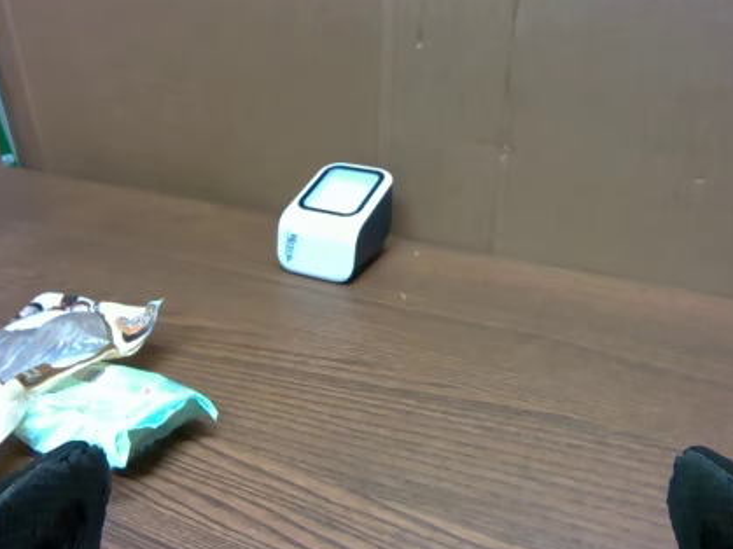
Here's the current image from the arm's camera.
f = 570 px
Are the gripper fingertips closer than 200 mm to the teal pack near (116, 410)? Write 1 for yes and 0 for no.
0
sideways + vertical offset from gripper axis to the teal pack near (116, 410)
left: 174 mm / down: 151 mm
